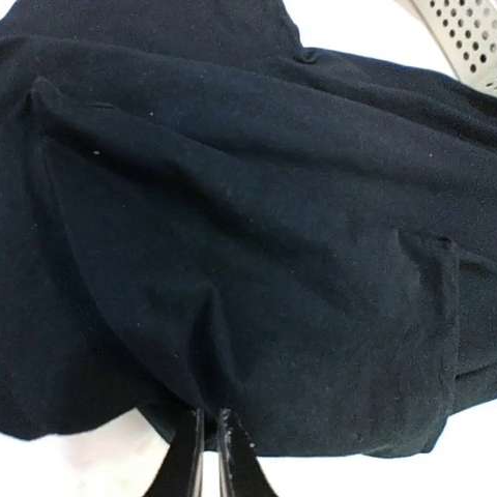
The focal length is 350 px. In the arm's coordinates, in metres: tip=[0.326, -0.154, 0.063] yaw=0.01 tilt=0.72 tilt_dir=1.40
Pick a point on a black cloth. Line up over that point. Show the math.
Black cloth: at (174, 207)
Going straight down, the gripper lands at: (192, 399)
Offset right in the picture ≈ -0.009 m
Offset up in the picture ≈ 0.085 m
Picture right, in the arm's axes = (cos(yaw), sin(yaw)) = (cos(0.01), sin(0.01)) = (1.000, 0.010)
Picture up, in the arm's axes = (-sin(yaw), cos(yaw)) = (-0.010, 1.000)
Move = offset right × picture right + offset up × picture up = -0.009 × (1.000, 0.010) + 0.085 × (-0.010, 1.000) = (-0.010, 0.085) m
Target = tip + move = (0.326, -0.154) + (-0.010, 0.085) = (0.316, -0.069) m
Length of the move = √((-0.010)² + 0.085²) = 0.086 m
Already lined up (within 0.02 m)? 0.086 ≥ 0.02, so no
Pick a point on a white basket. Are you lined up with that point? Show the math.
White basket: at (487, 52)
Going straight down, the gripper lands at: (192, 399)
Offset right in the picture ≈ 0.243 m
Offset up in the picture ≈ 0.241 m
Picture right, in the arm's axes = (cos(yaw), sin(yaw)) = (cos(0.01), sin(0.01)) = (1.000, 0.010)
Picture up, in the arm's axes = (-sin(yaw), cos(yaw)) = (-0.010, 1.000)
Move = offset right × picture right + offset up × picture up = 0.243 × (1.000, 0.010) + 0.241 × (-0.010, 1.000) = (0.241, 0.243) m
Target = tip + move = (0.326, -0.154) + (0.241, 0.243) = (0.567, 0.089) m
Length of the move = √(0.241² + 0.243²) = 0.342 m
Lined up (within 0.02 m)? 0.342 ≥ 0.02, so no
